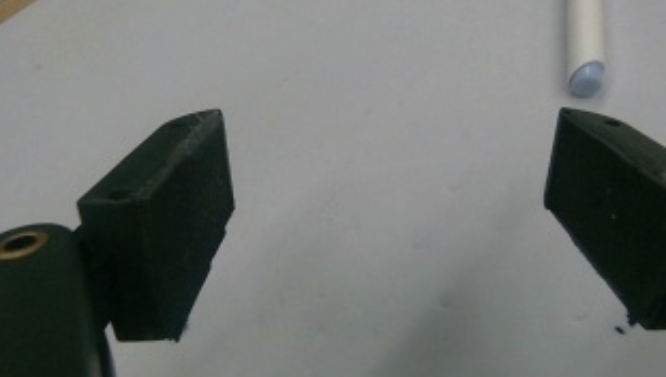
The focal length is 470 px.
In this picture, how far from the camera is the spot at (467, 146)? 166 millimeters
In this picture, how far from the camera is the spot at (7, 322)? 60 millimeters
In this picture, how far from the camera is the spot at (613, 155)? 83 millimeters
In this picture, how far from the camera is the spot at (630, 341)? 119 millimeters
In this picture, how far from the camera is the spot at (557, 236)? 139 millimeters
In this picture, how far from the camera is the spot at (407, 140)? 175 millimeters
